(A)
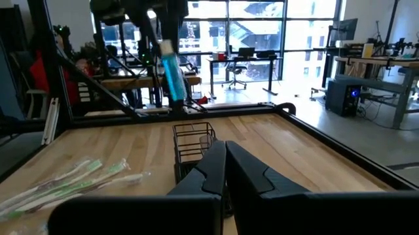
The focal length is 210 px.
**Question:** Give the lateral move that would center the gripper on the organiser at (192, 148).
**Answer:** left by 5.3 centimeters

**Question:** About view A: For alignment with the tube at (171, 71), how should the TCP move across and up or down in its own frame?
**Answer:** left by 6.2 centimeters, up by 0.9 centimeters

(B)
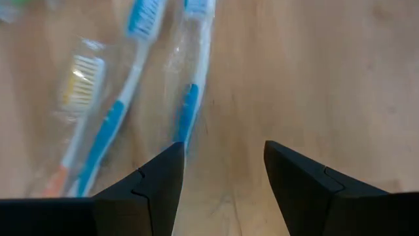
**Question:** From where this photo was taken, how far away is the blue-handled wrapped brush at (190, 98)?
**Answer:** about 11.6 centimeters

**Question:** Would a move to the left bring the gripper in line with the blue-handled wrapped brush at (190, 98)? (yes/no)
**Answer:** yes

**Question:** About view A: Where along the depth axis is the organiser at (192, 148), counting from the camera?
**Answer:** about 53.7 centimeters

